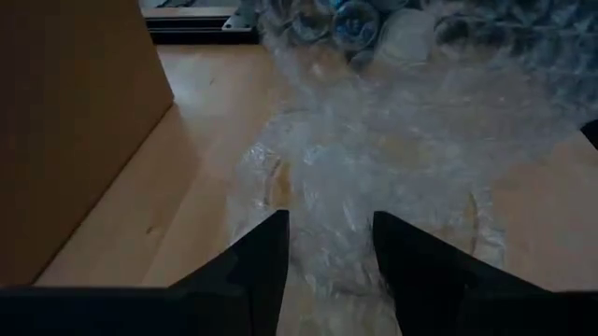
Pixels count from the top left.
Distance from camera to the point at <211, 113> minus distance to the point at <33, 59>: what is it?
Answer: About 16.6 cm.
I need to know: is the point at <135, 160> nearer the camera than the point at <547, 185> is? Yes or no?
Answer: no
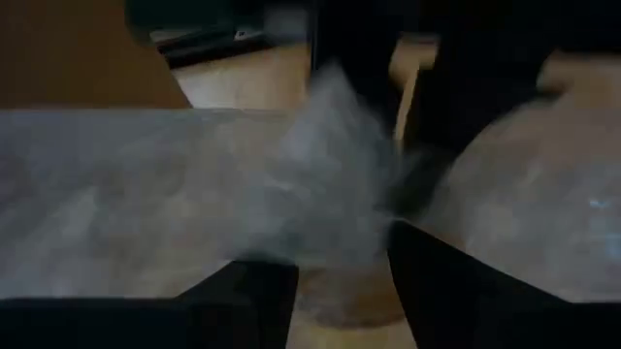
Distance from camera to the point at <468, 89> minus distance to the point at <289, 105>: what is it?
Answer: About -27.2 cm.
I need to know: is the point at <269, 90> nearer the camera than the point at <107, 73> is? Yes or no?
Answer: no
